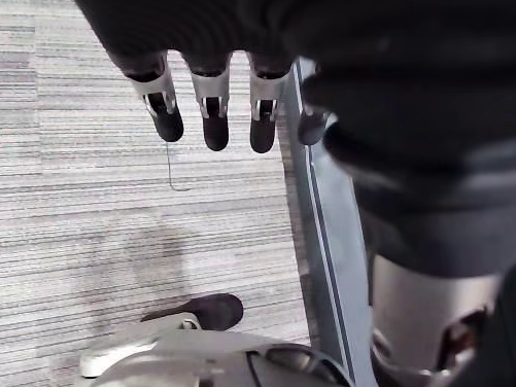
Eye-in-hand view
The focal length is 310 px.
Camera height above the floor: 58.7 cm
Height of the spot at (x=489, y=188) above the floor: 54.3 cm
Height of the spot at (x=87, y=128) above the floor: 0.0 cm
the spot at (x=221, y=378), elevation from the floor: 46.6 cm
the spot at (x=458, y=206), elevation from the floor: 53.9 cm
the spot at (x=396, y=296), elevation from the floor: 51.5 cm
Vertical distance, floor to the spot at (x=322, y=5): 54.6 cm
